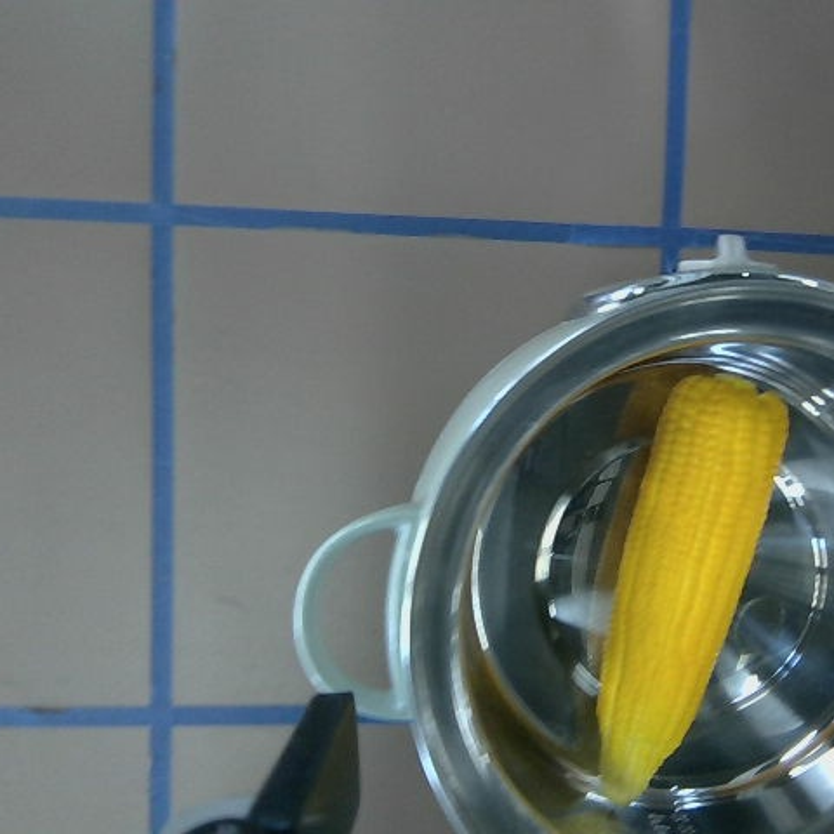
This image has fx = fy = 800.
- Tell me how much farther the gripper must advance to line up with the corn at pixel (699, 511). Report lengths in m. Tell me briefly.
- Looks like 0.149 meters.
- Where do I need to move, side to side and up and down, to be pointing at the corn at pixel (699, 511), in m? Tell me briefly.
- 0.051 meters to the right and 0.007 meters up should do it.
